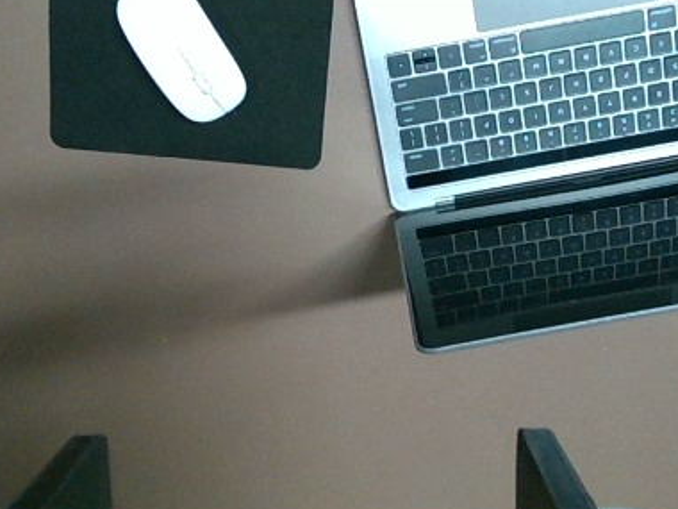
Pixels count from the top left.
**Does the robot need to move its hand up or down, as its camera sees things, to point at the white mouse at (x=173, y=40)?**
up

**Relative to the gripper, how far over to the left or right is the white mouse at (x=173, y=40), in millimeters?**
left: 122

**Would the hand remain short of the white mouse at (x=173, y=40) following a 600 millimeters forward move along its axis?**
nope

